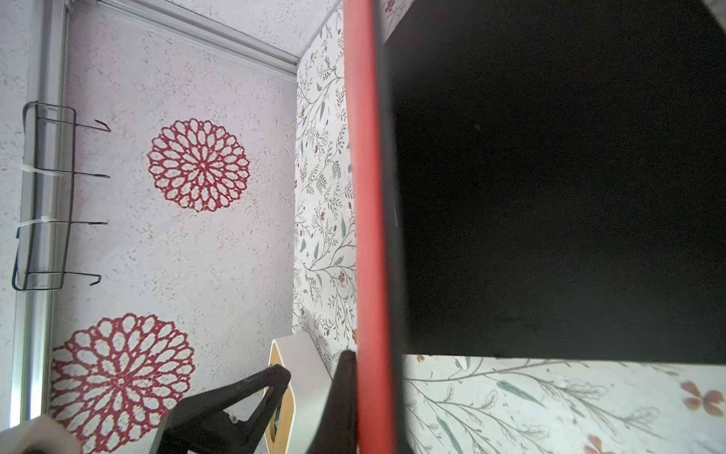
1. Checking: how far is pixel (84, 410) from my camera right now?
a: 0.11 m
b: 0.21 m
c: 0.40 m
c
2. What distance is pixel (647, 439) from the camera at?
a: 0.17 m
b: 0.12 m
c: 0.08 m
b
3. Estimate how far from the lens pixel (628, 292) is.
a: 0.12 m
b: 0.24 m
a
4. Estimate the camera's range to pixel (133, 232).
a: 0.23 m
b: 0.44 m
b
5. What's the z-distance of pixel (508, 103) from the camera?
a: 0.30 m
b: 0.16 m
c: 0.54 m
b
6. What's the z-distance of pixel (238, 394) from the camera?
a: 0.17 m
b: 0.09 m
a
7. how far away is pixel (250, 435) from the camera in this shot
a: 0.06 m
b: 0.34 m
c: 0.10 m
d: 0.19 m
d
